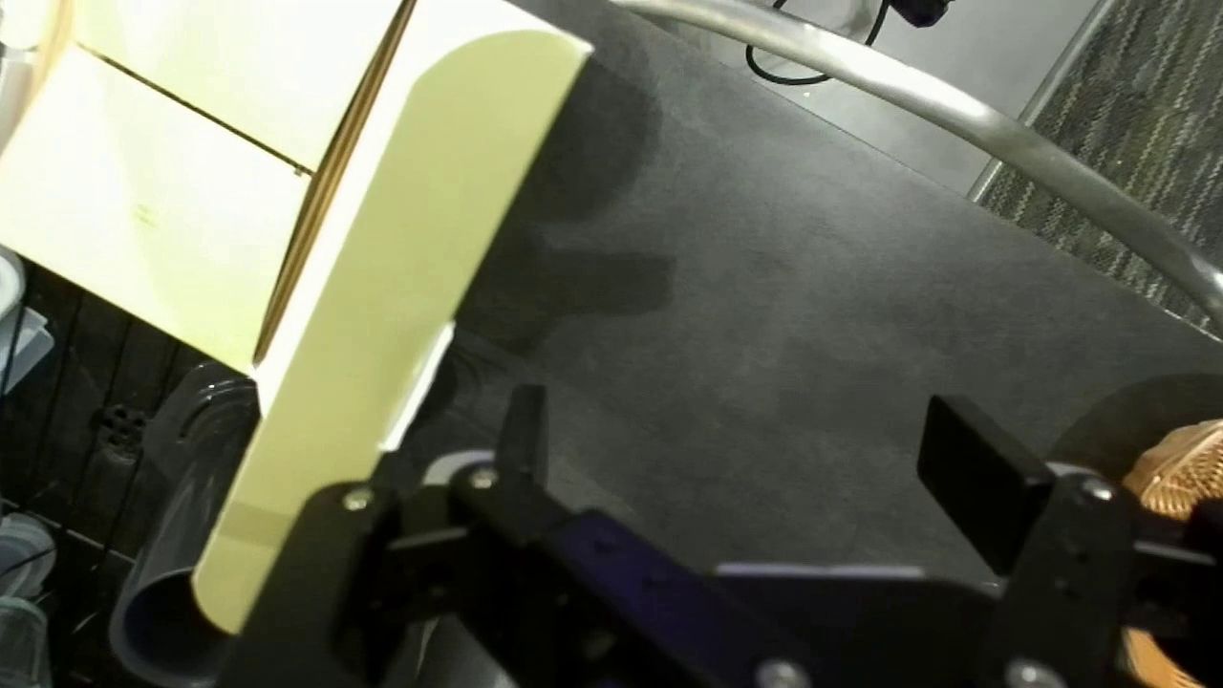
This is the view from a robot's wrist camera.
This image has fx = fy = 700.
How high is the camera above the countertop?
15.0 in.

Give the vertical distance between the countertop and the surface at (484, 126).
10.0 in.

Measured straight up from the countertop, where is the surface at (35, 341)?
1.5 in.

